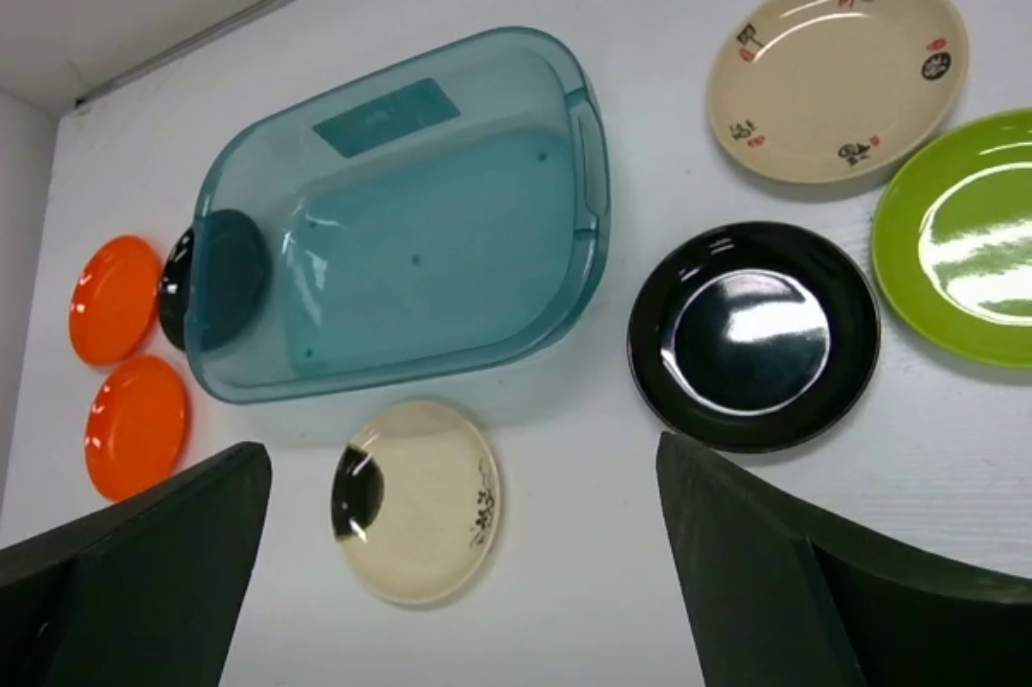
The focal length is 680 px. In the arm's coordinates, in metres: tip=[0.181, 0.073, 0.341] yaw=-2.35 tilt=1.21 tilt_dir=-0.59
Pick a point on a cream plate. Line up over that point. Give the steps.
Cream plate: pixel (843, 72)
Going straight down, the gripper lands at: (719, 525)
Error right in the picture ~ 0.114 m
Error up in the picture ~ 0.286 m
Picture right, in the arm's axes = (cos(yaw), sin(yaw)) = (cos(-2.35), sin(-2.35)) = (-0.703, -0.711)
Picture up, in the arm's axes = (-sin(yaw), cos(yaw)) = (0.711, -0.703)
Move = error right * picture right + error up * picture up = 0.114 * (-0.703, -0.711) + 0.286 * (0.711, -0.703) = (0.123, -0.282) m
Target = tip + move = (0.181, 0.073) + (0.123, -0.282) = (0.304, -0.209) m
Length of the move = sqrt(0.123**2 + (-0.282)**2) = 0.308 m
Already lined up (within 0.02 m)? 0.308 >= 0.02, so no
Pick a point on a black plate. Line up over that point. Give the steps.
Black plate: pixel (754, 325)
Going straight down, the gripper lands at: (719, 525)
Error right in the picture ~ 0.038 m
Error up in the picture ~ 0.123 m
Picture right, in the arm's axes = (cos(yaw), sin(yaw)) = (cos(-2.35), sin(-2.35)) = (-0.703, -0.711)
Picture up, in the arm's axes = (-sin(yaw), cos(yaw)) = (0.711, -0.703)
Move = error right * picture right + error up * picture up = 0.038 * (-0.703, -0.711) + 0.123 * (0.711, -0.703) = (0.061, -0.113) m
Target = tip + move = (0.181, 0.073) + (0.061, -0.113) = (0.242, -0.040) m
Length of the move = sqrt(0.061**2 + (-0.113)**2) = 0.128 m
Already lined up (within 0.02 m)? 0.128 >= 0.02, so no
